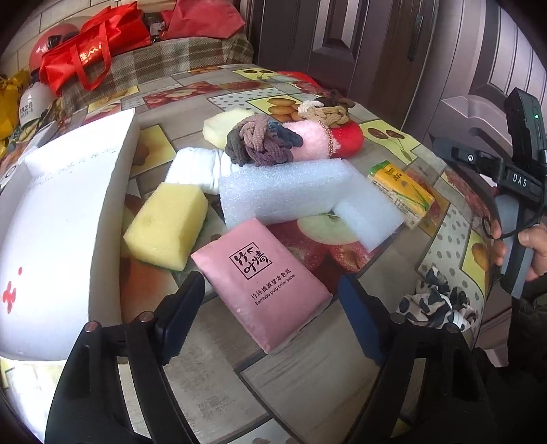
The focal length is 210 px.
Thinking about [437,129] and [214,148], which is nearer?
[214,148]

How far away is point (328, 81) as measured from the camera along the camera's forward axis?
665 mm

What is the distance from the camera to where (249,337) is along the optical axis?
11.3 centimetres

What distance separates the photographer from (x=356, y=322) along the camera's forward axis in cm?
8.2

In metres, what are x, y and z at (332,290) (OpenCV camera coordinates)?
(0.043, 0.047, 0.137)

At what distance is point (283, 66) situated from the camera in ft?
2.392

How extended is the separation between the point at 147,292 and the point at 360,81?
792 millimetres

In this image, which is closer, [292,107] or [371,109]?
[292,107]

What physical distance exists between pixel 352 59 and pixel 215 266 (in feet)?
2.621

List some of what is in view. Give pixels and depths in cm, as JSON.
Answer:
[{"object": "fruit-print bench", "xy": [308, 369], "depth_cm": 10.3}, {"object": "black-and-white patterned cloth", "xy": [434, 304], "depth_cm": 9.2}, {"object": "yellow sponge", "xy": [168, 225], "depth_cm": 12.0}, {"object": "pink tissue pack", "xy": [267, 283], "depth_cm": 11.1}]

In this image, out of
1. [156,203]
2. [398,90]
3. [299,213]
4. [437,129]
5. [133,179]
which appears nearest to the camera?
[156,203]

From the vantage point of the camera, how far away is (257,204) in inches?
5.41

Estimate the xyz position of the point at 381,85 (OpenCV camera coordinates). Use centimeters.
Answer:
(29.2, -36.3, 40.9)

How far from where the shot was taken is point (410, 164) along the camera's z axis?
25.9 cm

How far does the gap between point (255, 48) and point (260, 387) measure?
96.7 centimetres

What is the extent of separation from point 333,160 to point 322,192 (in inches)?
0.99

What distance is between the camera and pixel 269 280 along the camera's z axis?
4.41 inches

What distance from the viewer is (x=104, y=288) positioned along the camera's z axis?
0.303 feet
